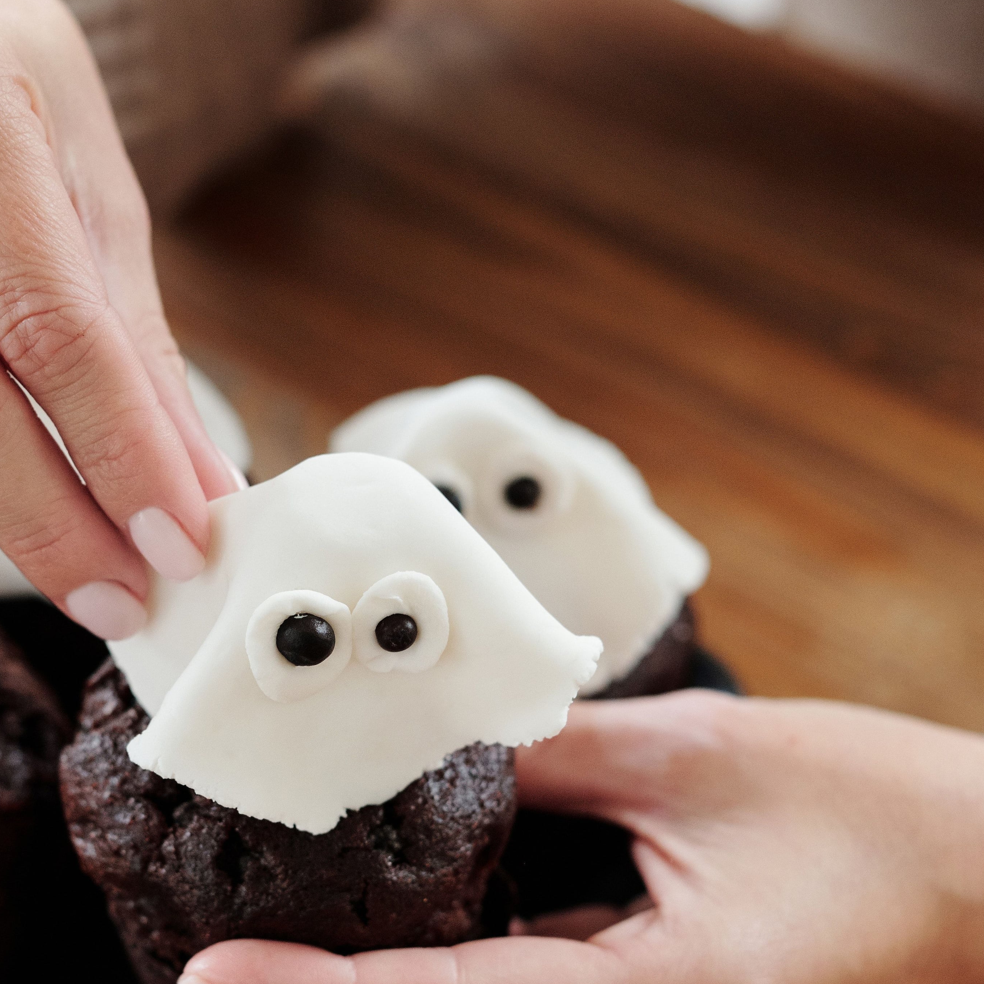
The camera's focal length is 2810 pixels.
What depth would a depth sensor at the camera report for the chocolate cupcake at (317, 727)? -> 364mm
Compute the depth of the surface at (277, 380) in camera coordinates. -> 562mm
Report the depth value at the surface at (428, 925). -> 385mm
